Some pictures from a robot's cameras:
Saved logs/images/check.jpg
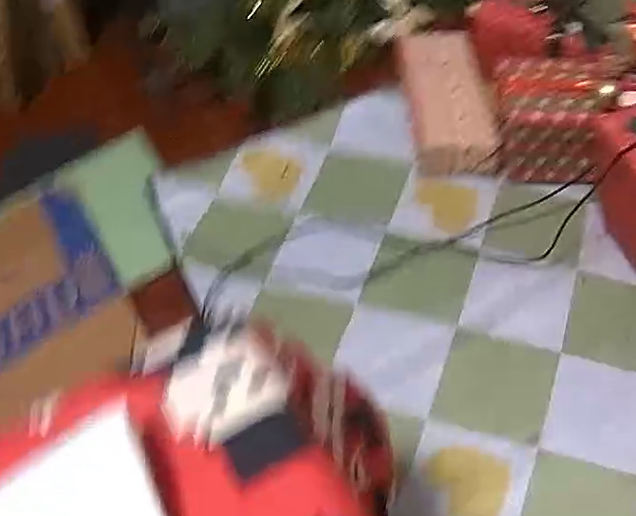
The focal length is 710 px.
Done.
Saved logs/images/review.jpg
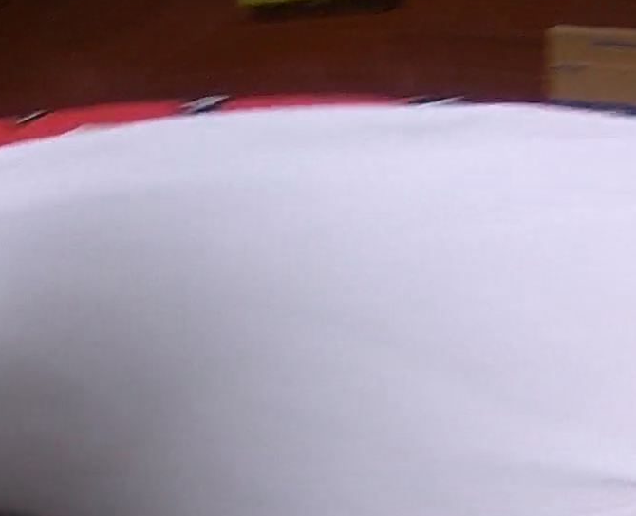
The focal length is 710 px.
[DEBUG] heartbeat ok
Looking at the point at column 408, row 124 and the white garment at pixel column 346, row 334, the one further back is the point at column 408, row 124.
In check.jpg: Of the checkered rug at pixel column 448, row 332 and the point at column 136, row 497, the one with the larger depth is the checkered rug at pixel column 448, row 332.
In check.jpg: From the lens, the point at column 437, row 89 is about 1027 mm away.
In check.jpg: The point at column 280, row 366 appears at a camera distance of 237 mm.
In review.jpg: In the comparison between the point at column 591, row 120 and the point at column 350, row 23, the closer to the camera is the point at column 591, row 120.
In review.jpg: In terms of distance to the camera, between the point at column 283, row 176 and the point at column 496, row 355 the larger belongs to the point at column 283, row 176.
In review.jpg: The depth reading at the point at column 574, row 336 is 242 mm.
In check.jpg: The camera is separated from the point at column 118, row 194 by 1107 mm.
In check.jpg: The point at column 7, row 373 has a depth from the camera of 921 mm.
